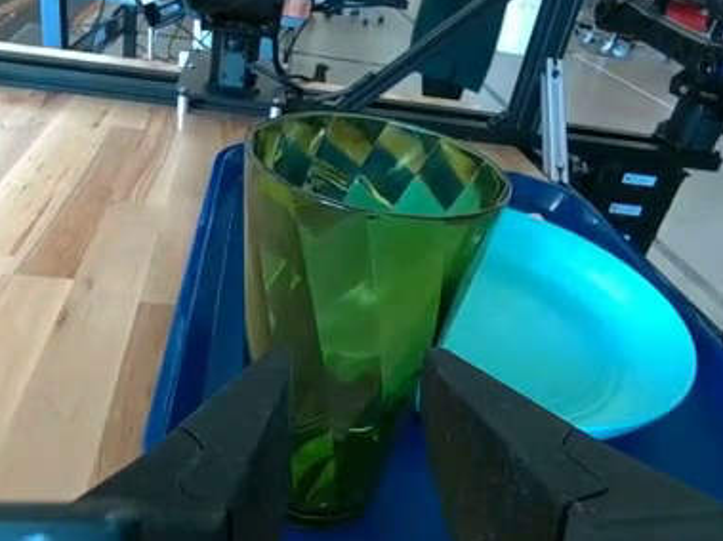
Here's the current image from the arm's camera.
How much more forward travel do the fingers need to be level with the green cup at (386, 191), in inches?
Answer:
Estimated 5.7 in.
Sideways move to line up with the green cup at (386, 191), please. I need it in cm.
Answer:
From here, 2.1 cm right.
